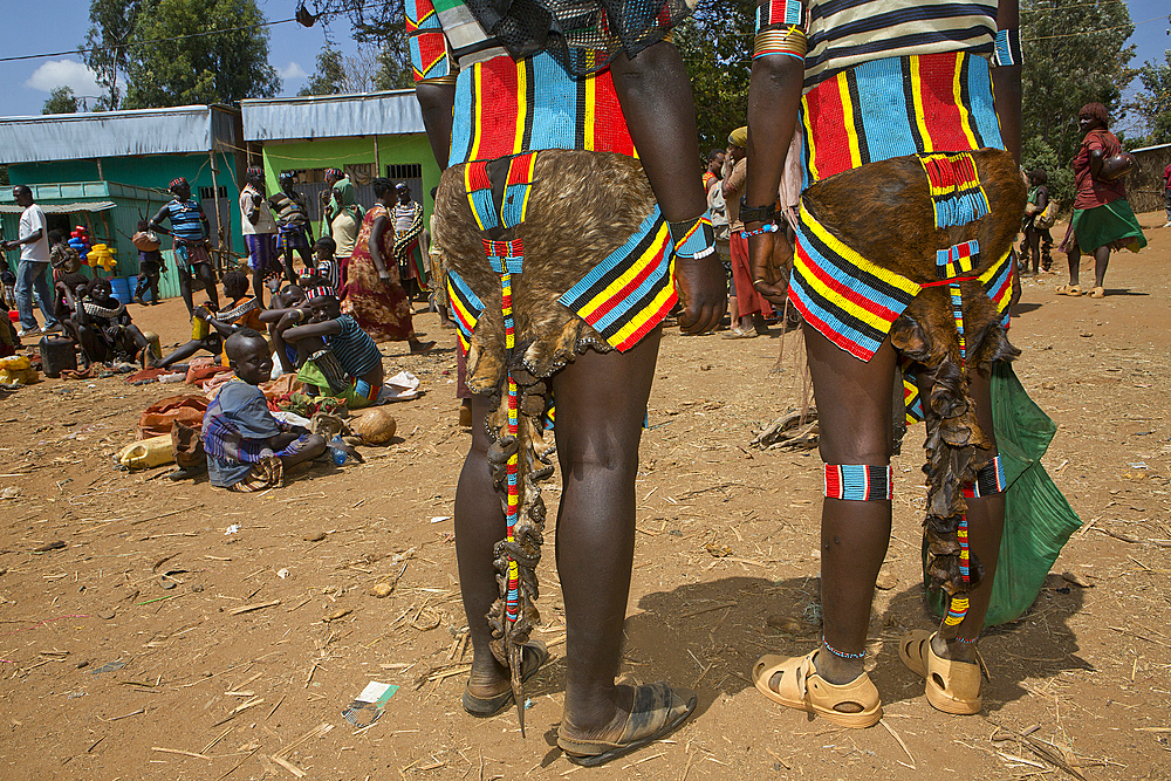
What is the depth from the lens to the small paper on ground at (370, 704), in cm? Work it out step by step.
Opposite edges: (389, 684), (351, 724)
True size across the view ≈ 16.8 cm
Apparent size = √((389 - 351)² + (724 - 684)²) = 55 px
Focal length ≈ 730 px
Depth = focal length × true size / apparent size = 730 × 16.8 / 55 = 223.0 cm
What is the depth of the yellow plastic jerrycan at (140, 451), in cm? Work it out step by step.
Opposite edges: (116, 460), (172, 447)
True size across the view ≈ 38.4 cm
Apparent size = √((172 - 116)² + (460 - 447)²) = 57 px
Depth = focal length × true size / apparent size = 730 × 38.4 / 57 = 491.8 cm
